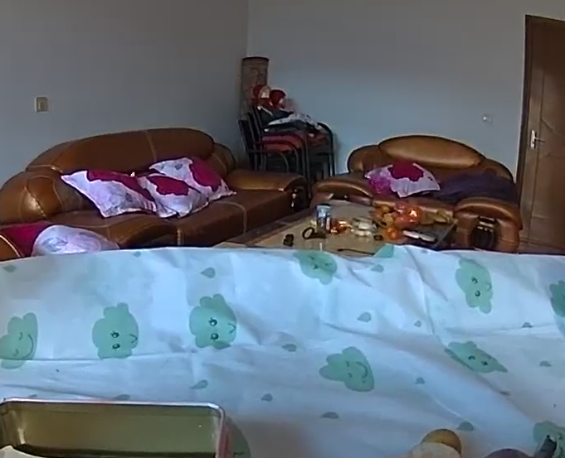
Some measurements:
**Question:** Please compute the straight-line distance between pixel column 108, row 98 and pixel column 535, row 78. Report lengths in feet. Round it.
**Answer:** about 11 ft

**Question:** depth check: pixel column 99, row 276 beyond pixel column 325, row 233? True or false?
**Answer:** false

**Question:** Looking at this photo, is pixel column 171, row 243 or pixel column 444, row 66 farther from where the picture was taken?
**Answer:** pixel column 444, row 66

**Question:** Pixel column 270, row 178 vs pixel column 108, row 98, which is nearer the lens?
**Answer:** pixel column 108, row 98

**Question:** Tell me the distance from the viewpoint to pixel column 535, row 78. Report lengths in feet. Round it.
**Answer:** about 13 ft

